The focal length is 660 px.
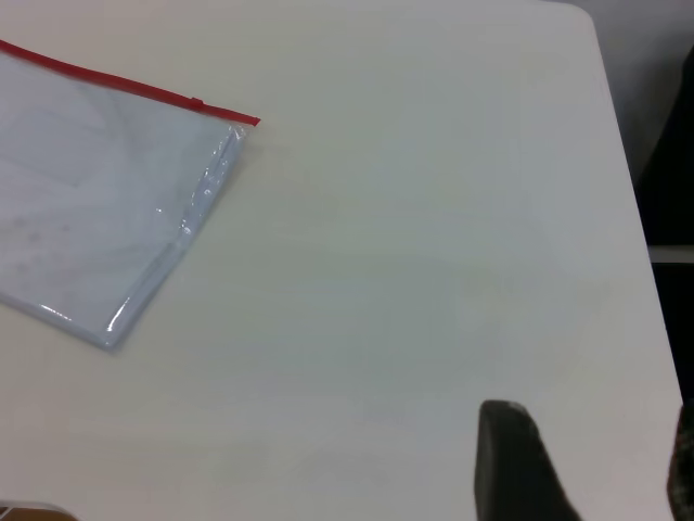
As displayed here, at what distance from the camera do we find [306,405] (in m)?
0.480

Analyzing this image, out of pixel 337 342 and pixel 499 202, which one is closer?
pixel 337 342

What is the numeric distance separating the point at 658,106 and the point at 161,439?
84.6cm

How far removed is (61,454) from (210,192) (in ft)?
0.774

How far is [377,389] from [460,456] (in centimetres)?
7.4

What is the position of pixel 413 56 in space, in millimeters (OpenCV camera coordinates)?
(73, -211, 668)

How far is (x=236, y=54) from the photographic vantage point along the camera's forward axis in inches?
25.69

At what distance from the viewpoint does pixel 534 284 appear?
54.3 centimetres

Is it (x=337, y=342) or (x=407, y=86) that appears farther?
(x=407, y=86)

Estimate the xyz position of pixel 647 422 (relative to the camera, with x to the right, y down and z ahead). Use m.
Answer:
(0.226, 0.115, 0.490)

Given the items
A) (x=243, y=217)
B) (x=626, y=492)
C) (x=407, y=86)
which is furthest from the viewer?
(x=407, y=86)

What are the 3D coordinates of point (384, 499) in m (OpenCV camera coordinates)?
(0.029, 0.159, 0.450)

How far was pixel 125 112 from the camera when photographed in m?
0.605

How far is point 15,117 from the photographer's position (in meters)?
0.594

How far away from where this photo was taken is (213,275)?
20.79 inches

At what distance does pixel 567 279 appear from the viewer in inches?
21.57

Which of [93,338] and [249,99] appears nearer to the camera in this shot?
[93,338]

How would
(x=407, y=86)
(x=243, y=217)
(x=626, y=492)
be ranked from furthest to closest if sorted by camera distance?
(x=407, y=86) > (x=243, y=217) > (x=626, y=492)

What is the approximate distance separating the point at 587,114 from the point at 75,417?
524 mm

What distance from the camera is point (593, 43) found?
695 millimetres

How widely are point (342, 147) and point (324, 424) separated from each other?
0.847ft

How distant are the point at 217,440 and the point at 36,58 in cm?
41.5

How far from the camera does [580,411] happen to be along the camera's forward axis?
0.491 m
